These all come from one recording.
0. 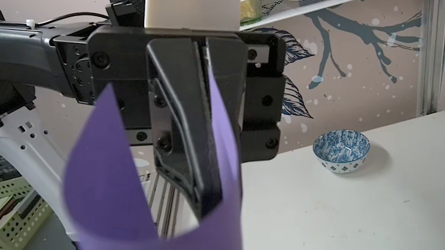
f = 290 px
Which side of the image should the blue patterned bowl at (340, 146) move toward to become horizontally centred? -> Left.
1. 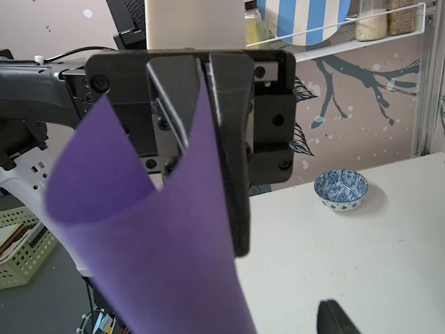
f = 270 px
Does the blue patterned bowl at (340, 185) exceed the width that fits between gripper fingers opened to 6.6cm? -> Yes.
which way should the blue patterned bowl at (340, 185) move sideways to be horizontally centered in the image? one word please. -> Left.
